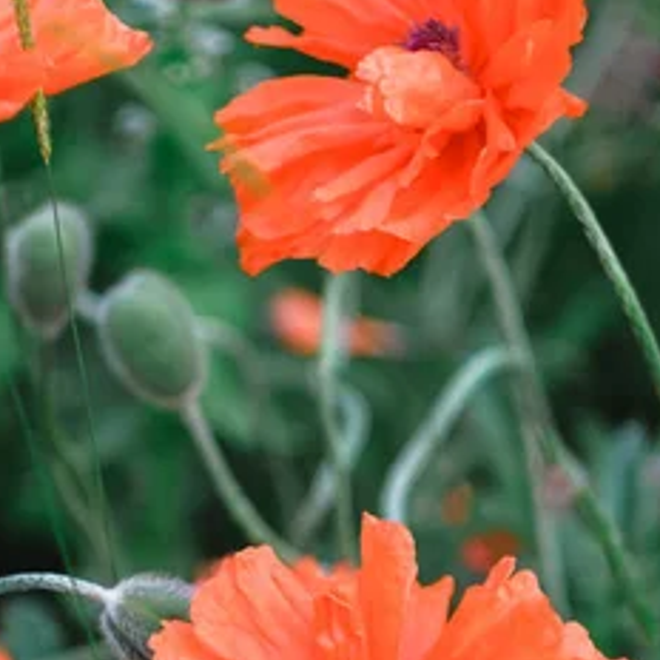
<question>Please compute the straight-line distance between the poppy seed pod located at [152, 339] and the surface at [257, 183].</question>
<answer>around 0.120 m</answer>
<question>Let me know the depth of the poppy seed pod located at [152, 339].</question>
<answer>around 0.623 m</answer>
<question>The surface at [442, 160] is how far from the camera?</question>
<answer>around 0.514 m</answer>
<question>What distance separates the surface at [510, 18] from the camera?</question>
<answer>around 0.499 m</answer>
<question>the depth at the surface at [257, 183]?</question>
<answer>around 0.508 m</answer>
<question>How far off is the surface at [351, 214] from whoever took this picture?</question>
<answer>around 0.503 m</answer>
